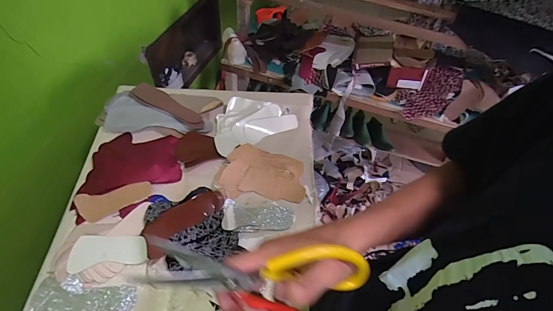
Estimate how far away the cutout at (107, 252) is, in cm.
66.4
